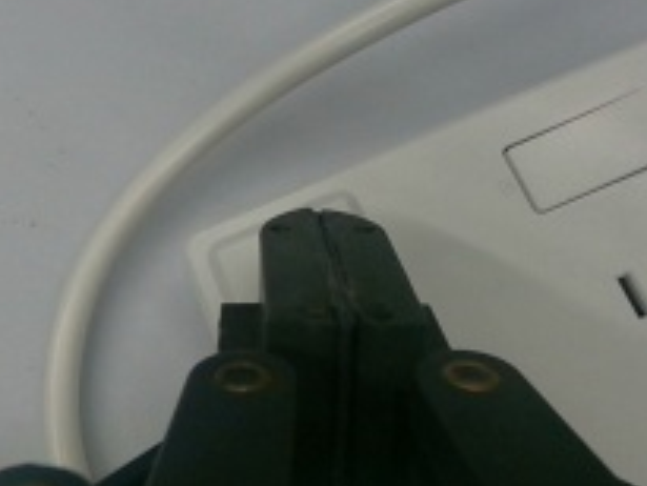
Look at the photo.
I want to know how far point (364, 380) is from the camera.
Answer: 77 millimetres
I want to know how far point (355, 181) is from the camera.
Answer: 130 millimetres
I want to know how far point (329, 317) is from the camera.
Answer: 79 millimetres
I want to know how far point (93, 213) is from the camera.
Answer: 153 millimetres
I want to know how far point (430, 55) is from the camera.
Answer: 163 millimetres
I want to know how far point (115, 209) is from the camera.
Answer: 143 millimetres
